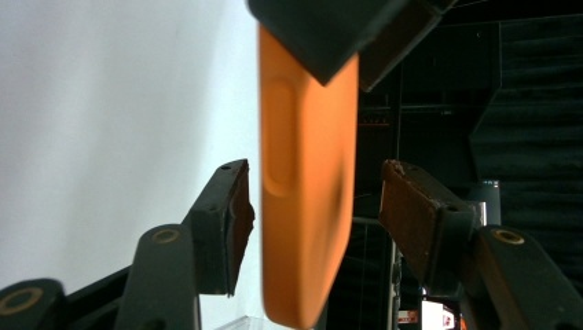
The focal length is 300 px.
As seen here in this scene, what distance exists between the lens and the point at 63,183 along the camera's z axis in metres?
0.148

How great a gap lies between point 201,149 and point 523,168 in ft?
7.270

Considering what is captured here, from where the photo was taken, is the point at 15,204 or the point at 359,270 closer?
the point at 15,204

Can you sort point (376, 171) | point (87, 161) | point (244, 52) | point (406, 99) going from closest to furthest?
1. point (87, 161)
2. point (244, 52)
3. point (376, 171)
4. point (406, 99)

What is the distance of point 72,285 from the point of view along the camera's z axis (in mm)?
152

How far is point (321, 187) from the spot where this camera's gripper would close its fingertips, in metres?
0.036

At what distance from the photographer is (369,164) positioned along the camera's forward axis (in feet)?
5.927

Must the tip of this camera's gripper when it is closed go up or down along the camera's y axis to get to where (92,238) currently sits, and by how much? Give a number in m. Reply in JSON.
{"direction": "down", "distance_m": 0.034}

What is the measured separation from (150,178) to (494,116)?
2.300 metres

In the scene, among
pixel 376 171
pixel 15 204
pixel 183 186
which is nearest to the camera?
pixel 15 204

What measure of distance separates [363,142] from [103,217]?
1.855 metres

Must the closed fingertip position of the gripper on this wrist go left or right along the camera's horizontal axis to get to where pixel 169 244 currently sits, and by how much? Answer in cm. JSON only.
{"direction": "left", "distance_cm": 3.4}

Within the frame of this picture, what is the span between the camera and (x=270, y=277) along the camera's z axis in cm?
7.0

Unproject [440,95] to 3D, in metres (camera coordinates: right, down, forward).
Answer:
(0.904, -0.416, 1.796)

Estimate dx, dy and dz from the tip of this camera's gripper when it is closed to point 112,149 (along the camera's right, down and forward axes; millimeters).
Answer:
(-112, -15, 58)

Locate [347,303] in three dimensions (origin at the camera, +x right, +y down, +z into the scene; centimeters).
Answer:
(33.3, 82.2, 176.1)

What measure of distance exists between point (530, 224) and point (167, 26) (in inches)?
88.09

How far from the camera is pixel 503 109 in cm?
195.5

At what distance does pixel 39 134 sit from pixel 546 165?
237.8 centimetres

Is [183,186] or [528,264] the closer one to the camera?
[528,264]

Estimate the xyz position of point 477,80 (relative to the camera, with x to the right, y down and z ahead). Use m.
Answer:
(0.968, -0.436, 1.537)

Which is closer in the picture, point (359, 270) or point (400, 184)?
point (400, 184)

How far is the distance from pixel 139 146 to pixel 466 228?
0.183 metres

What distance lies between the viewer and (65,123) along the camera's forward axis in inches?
5.80

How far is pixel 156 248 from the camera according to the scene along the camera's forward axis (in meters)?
0.061

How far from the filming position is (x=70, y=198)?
0.494 feet

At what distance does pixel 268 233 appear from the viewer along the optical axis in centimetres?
6.8
